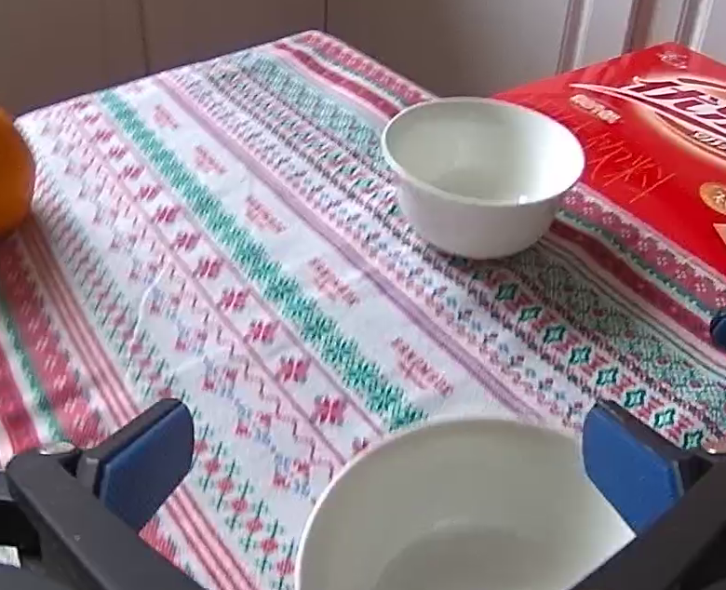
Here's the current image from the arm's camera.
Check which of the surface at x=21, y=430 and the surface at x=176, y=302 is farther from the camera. the surface at x=176, y=302
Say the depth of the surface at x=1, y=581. about 6.2 centimeters
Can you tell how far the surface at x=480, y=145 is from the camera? about 40.8 centimeters
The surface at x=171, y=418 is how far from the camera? about 13.3 centimeters
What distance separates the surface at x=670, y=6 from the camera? about 74.5 centimeters
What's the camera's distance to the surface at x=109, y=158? about 44.4 centimeters
